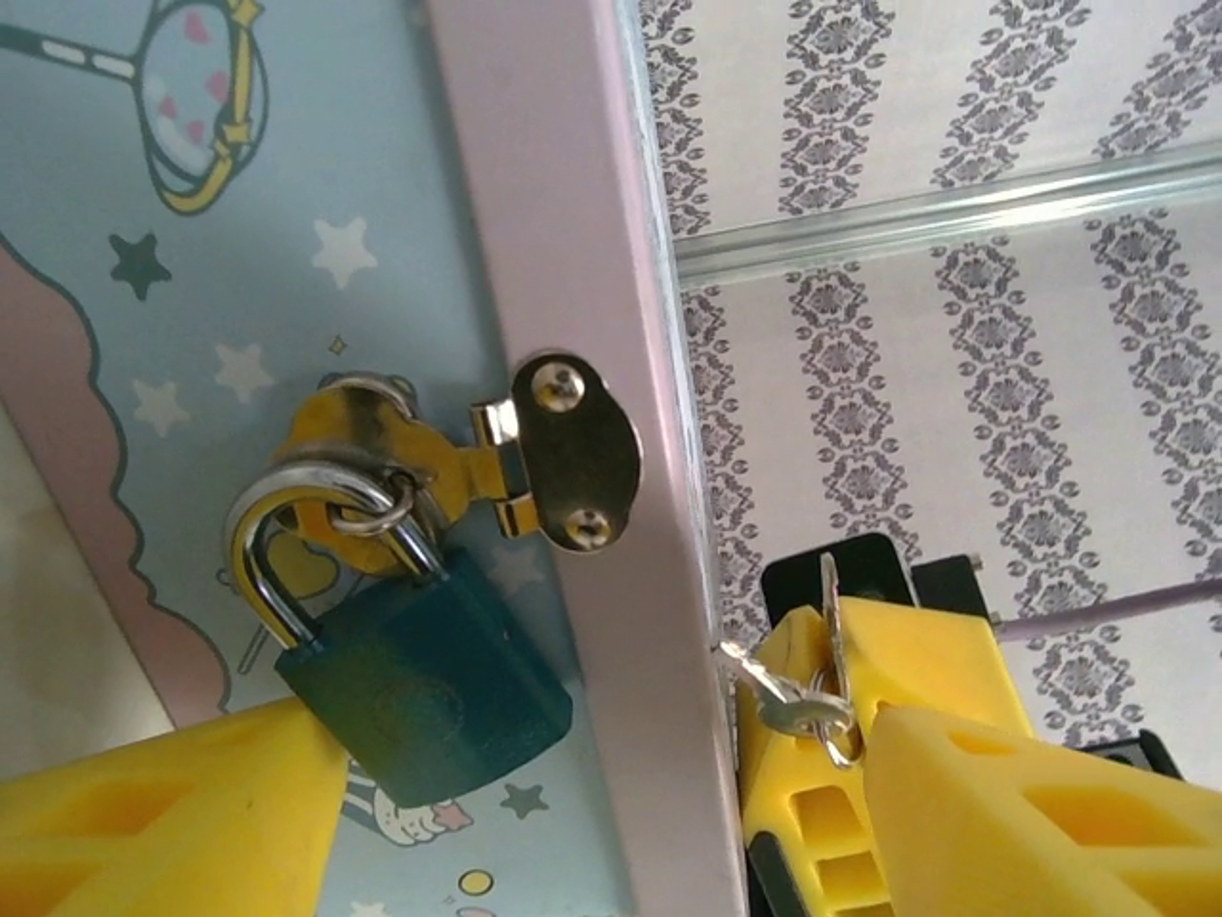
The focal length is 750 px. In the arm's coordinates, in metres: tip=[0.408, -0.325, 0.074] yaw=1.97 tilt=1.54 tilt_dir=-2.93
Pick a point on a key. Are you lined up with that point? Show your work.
Key: pixel (827, 614)
Where the gripper would land, going straight down: (559, 743)
Offset right in the picture ≈ 0.019 m
Offset up in the picture ≈ 0.031 m
Picture right, in the arm's axes = (cos(yaw), sin(yaw)) = (cos(1.97), sin(1.97)) = (-0.389, 0.921)
Picture up, in the arm's axes = (-sin(yaw), cos(yaw)) = (-0.921, -0.389)
Move = offset right × picture right + offset up × picture up = 0.019 × (-0.389, 0.921) + 0.031 × (-0.921, -0.389) = (-0.036, 0.005) m
New position = tip + move = (0.408, -0.325) + (-0.036, 0.005) = (0.372, -0.320) m
Length of the move = √((-0.036)² + 0.005²) = 0.036 m
Lined up (within 0.02 m)? 0.036 ≥ 0.02, so no
